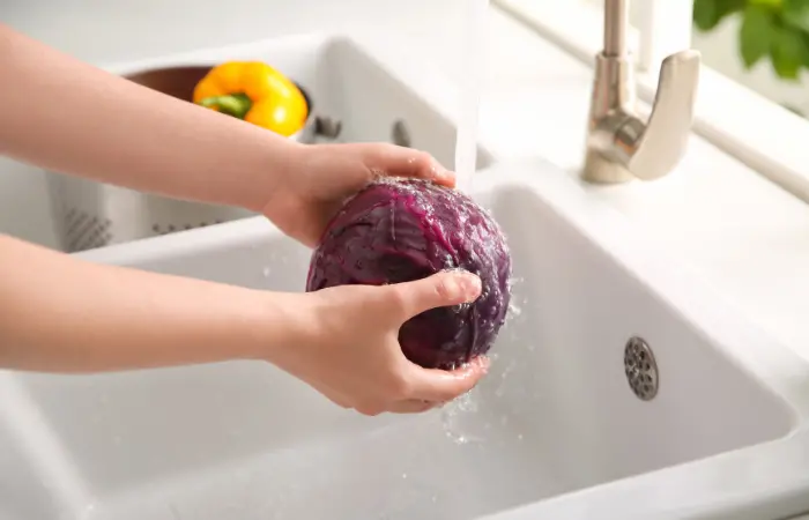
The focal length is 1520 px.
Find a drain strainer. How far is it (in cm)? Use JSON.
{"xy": [640, 369], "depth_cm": 107.0}
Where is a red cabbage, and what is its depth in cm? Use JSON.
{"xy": [417, 253], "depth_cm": 95.4}
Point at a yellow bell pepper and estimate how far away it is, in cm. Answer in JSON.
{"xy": [254, 96], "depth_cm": 135.4}
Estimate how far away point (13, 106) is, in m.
1.022
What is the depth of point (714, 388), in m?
0.985
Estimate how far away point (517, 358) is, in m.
1.212
